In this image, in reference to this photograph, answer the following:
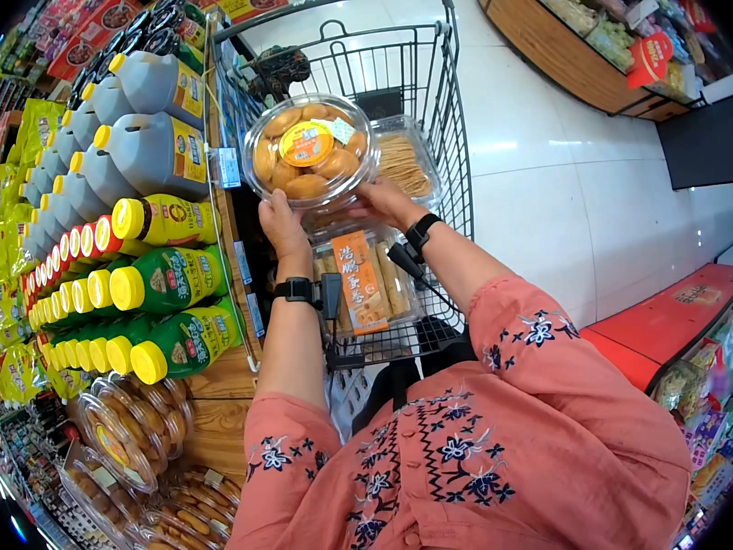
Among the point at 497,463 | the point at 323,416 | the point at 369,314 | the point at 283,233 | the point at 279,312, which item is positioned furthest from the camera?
the point at 369,314

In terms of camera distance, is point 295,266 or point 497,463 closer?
point 497,463

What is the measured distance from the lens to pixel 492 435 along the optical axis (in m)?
0.193

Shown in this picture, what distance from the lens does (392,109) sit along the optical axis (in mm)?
651

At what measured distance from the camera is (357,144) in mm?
458

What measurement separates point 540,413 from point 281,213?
416 mm

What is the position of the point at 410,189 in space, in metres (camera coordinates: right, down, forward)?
(0.095, -0.183, 0.585)

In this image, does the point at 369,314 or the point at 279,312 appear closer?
the point at 279,312

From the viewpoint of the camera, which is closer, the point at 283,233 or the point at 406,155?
the point at 283,233

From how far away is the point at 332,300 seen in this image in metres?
0.411

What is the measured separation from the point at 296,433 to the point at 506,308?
0.273m

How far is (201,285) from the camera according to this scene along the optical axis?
38.6 centimetres

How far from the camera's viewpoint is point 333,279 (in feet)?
1.374

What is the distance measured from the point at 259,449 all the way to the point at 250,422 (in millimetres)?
45

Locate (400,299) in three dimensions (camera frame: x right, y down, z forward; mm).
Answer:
(72, 50, 586)

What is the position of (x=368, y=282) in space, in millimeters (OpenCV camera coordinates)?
(4, 14, 576)

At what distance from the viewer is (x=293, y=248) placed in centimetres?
40.5

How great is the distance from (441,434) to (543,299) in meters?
0.185

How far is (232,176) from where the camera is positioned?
46.6 cm

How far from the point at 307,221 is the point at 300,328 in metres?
0.296

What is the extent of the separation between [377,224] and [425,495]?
559 mm

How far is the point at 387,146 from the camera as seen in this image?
0.587 metres

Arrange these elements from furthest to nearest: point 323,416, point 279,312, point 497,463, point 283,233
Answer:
point 283,233 > point 279,312 > point 323,416 > point 497,463
